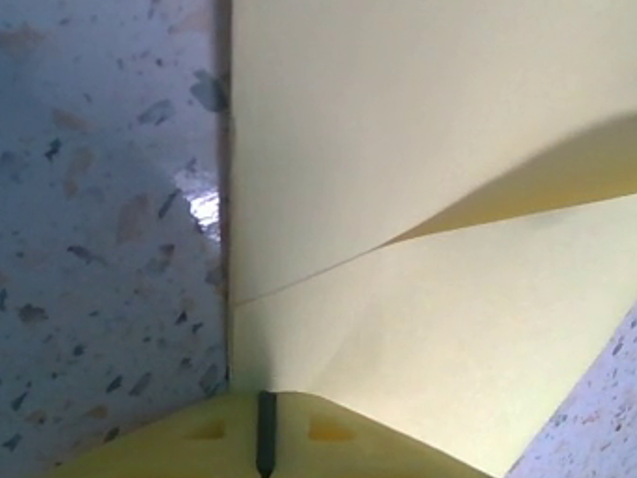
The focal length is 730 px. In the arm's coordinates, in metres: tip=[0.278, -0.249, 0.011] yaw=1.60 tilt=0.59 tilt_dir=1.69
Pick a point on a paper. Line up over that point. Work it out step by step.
Paper: at (484, 34)
Where the gripper would land: (258, 419)
Error right in the image ≈ 0.032 m
Error up in the image ≈ 0.047 m
Image right, in the arm's axes = (cos(yaw), sin(yaw)) = (cos(1.60), sin(1.60)) = (-0.029, 1.000)
Image up, in the arm's axes = (-sin(yaw), cos(yaw)) = (-1.000, -0.029)
Move = error right × image right + error up × image up = 0.032 × (-0.029, 1.000) + 0.047 × (-1.000, -0.029) = (-0.048, 0.031) m
Goal = tip + move = (0.278, -0.249) + (-0.048, 0.031) = (0.230, -0.218) m
Distance to move = √((-0.048)² + 0.031²) = 0.057 m
Lined up already (within 0.02 m)? 0.057 ≥ 0.02, so no
